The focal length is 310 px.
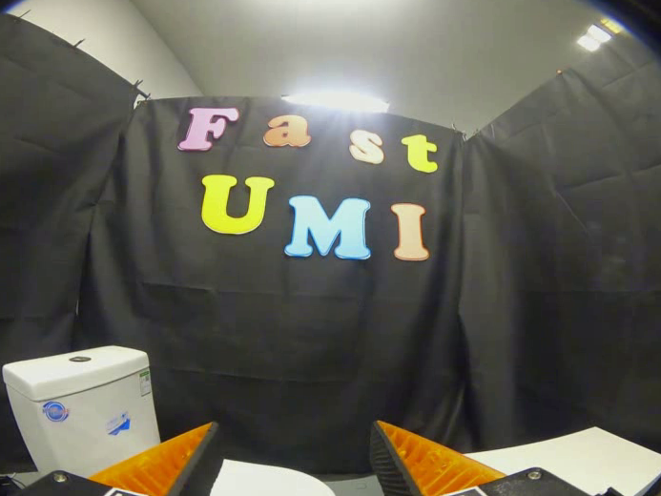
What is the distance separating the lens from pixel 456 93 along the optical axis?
2536 mm

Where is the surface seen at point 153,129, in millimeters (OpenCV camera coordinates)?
(-878, -751, 1322)

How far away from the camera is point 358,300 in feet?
3.856

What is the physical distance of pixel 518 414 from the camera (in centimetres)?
71.8

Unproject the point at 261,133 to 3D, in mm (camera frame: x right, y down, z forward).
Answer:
(-319, -660, 1422)

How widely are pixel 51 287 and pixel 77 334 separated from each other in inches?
10.40

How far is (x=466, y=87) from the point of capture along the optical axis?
242.1cm

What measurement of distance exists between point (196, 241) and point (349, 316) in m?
0.707

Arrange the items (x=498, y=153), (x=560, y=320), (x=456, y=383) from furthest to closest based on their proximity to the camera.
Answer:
(x=498, y=153) > (x=456, y=383) > (x=560, y=320)

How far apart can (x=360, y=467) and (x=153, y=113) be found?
7.415ft

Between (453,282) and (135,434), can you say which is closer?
(135,434)

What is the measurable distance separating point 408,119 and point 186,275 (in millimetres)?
1410

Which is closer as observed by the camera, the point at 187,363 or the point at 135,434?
the point at 135,434

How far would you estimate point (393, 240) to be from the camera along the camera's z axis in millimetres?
1270

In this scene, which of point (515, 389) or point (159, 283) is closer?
point (515, 389)

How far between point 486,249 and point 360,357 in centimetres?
68.6

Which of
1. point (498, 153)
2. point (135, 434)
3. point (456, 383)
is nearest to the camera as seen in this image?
point (135, 434)

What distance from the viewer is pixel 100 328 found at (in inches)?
38.81

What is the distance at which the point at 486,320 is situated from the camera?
96.4 cm

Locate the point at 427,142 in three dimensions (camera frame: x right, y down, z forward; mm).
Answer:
(502, -638, 1485)

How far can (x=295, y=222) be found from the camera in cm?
126.3

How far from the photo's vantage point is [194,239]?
119.9 centimetres

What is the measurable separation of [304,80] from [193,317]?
281.9 cm
